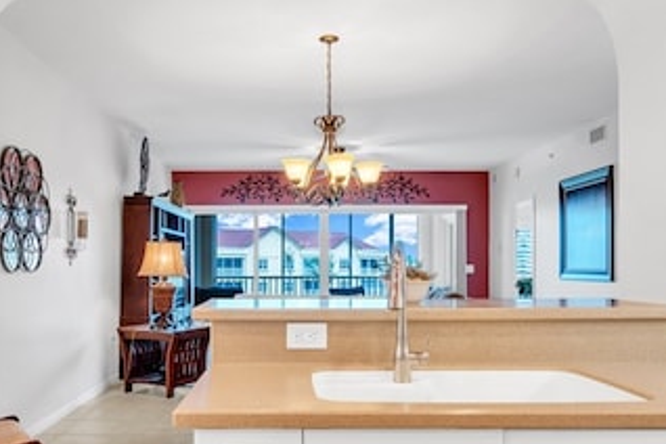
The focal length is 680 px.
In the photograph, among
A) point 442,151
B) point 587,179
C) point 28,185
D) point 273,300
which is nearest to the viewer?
point 273,300

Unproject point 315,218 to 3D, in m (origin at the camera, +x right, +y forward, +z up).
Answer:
(-0.26, 9.27, 0.02)

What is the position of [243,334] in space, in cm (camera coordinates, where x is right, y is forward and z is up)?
(-27, 200, -34)

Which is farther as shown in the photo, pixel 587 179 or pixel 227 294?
pixel 227 294

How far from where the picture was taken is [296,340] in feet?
6.59

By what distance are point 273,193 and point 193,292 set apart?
1615 mm

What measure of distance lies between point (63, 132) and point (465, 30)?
273cm

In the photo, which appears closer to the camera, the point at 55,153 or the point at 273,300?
the point at 273,300

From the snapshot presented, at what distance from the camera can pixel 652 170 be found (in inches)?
88.4

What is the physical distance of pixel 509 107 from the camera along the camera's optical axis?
5989 millimetres

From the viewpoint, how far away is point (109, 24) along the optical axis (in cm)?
379

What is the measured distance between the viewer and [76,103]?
498 centimetres

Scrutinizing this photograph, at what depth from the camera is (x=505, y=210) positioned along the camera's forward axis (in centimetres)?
891

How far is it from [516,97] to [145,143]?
11.2 feet

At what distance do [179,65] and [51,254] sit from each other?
4.95 ft

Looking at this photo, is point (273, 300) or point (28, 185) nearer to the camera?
point (273, 300)

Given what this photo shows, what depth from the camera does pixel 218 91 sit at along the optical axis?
516cm

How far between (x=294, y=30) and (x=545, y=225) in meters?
4.65

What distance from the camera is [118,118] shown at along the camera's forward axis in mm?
5914

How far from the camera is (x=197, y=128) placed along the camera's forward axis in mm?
6432

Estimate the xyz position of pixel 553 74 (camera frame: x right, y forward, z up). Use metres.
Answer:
(1.50, 5.06, 1.00)

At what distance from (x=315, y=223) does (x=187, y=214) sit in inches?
88.0

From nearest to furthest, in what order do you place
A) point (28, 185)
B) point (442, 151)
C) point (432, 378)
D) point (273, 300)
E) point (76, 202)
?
point (432, 378), point (273, 300), point (28, 185), point (76, 202), point (442, 151)
